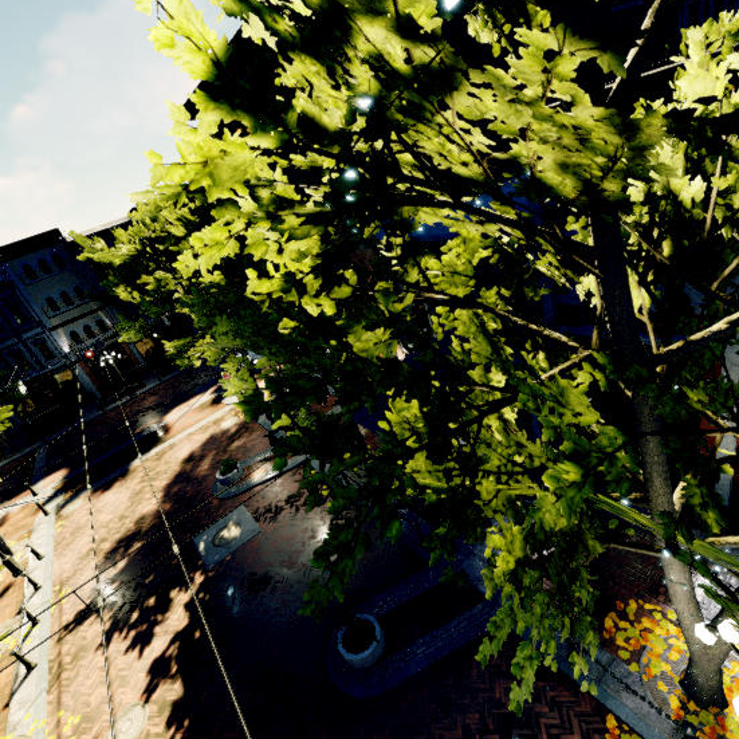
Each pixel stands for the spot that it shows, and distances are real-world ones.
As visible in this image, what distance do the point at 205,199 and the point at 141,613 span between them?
47.1 ft

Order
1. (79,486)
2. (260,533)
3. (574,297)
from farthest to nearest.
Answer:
(79,486), (260,533), (574,297)

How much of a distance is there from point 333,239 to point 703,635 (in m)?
6.83

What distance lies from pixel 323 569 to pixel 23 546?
2277cm

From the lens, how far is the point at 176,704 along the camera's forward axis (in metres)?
10.4

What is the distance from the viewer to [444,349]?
1281 cm

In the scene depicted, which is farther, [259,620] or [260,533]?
[260,533]

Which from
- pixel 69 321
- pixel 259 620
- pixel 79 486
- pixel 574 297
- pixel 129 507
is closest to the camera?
pixel 574 297

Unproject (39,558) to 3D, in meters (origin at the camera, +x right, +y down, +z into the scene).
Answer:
(-13.37, 7.69, 17.40)

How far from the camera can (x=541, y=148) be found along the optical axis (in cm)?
270

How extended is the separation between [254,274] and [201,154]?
1.30m

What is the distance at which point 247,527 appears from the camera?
1524 cm

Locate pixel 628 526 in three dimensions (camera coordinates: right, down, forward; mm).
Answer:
(6432, 3906, 10459)

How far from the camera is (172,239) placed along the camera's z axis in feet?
64.7

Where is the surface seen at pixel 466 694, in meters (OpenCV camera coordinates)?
(1.98, 6.64, 8.56)

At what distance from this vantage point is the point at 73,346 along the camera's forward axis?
33.6 metres

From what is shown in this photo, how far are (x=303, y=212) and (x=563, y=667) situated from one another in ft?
31.7

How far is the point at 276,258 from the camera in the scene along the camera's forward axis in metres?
4.08

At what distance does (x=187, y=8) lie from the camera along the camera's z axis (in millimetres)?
2350

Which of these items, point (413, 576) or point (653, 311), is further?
point (413, 576)

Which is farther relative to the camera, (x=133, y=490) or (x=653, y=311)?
(x=133, y=490)

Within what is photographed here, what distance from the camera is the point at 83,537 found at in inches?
715

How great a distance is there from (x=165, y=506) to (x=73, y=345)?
878 inches
